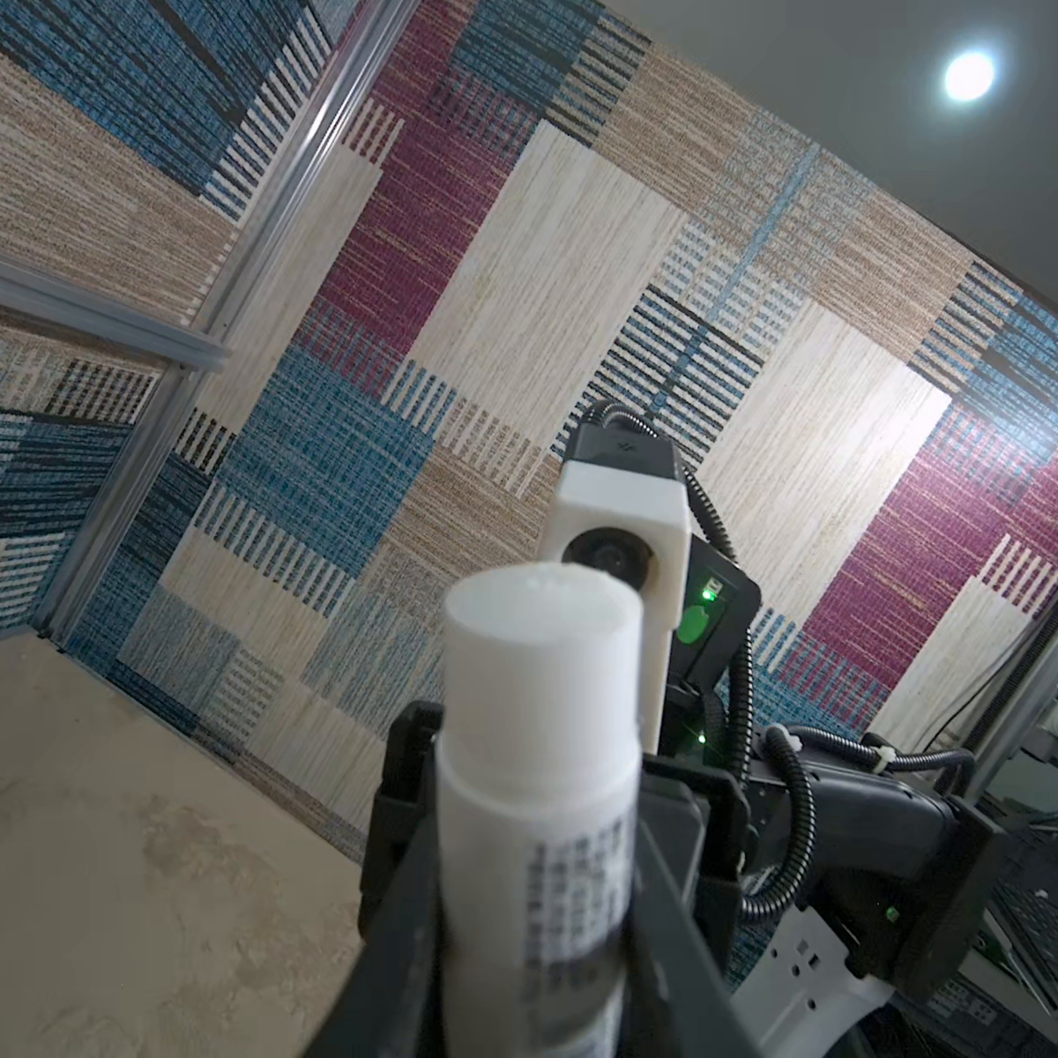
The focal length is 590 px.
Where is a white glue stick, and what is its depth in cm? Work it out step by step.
Pixel: (554, 982)
Endpoints: (437, 809), (635, 812)
Span in the image = √((635 - 437)² + (812 - 809)²) = 198 px
Actual span ≈ 2.3 cm
Distance from the camera = focal length · actual span / span in the image = 590 · 2.3 / 198 = 6.9 cm
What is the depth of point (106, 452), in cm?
69.8
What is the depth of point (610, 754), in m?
0.064
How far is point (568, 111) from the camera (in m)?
0.681
